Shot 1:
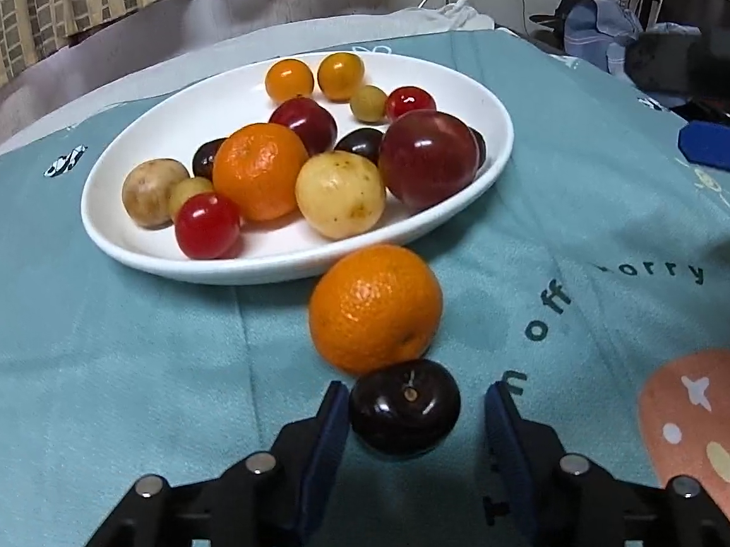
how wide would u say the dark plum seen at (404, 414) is It's about 1.3 inches across.
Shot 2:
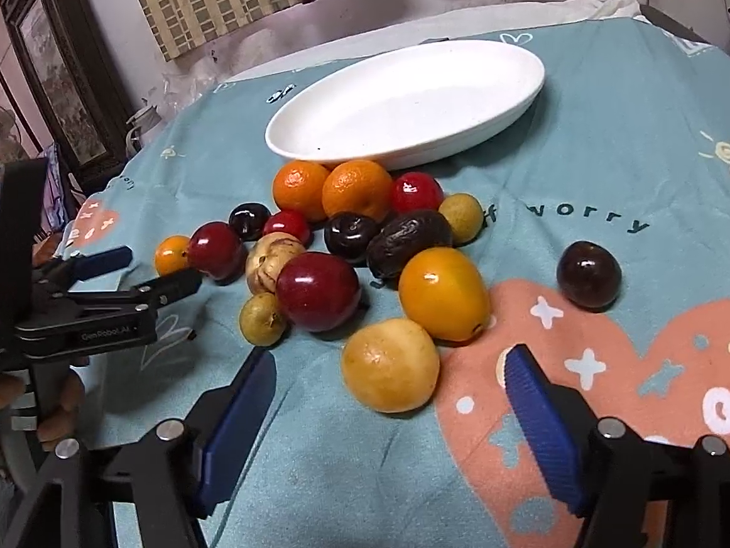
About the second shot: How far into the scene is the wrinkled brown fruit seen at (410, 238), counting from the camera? Somewhere near 7.0 inches.
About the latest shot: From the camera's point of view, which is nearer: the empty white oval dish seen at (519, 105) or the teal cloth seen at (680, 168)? The teal cloth is closest.
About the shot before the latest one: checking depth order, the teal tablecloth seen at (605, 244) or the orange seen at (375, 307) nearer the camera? The orange sits closer.
